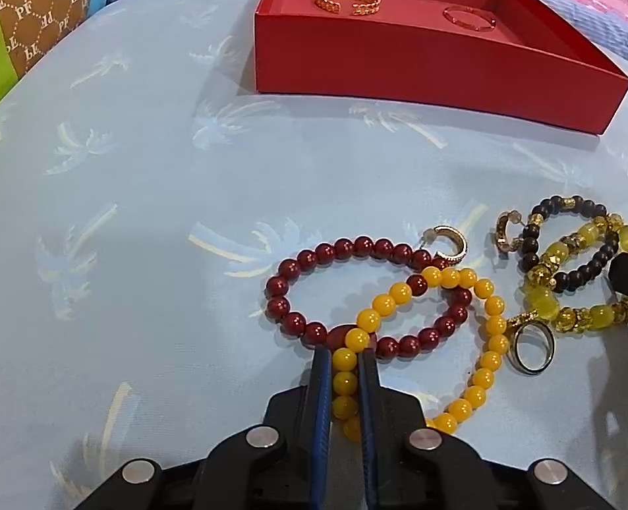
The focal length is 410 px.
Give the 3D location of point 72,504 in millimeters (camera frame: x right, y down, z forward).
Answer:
(-77, 77, 92)

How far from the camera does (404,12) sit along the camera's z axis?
32.5 cm

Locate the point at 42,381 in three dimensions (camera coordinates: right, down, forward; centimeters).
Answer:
(-9.7, 4.4, 11.5)

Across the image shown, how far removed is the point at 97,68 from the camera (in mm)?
238

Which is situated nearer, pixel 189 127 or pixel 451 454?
pixel 451 454

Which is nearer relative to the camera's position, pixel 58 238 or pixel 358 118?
pixel 58 238

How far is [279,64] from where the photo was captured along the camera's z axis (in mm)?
202

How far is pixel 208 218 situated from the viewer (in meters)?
0.162

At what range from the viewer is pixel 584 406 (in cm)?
12.0

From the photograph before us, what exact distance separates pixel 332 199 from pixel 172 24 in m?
0.242

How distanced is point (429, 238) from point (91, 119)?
0.195m

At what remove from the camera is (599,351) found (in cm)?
13.3

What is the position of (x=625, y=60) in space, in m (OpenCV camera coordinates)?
(0.418, -0.269, 0.383)

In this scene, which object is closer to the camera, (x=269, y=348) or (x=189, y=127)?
(x=269, y=348)

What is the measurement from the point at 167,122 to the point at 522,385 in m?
0.207

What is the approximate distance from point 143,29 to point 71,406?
11.75 inches

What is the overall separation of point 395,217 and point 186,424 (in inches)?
4.51

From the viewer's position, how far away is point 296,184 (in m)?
0.176

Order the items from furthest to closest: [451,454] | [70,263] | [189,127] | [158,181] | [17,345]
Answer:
[189,127], [158,181], [70,263], [17,345], [451,454]

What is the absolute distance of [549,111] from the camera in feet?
0.711

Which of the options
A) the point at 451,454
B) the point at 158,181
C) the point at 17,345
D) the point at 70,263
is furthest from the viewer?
the point at 158,181

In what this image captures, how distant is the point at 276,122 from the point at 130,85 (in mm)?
107

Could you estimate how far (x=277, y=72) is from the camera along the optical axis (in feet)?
0.677
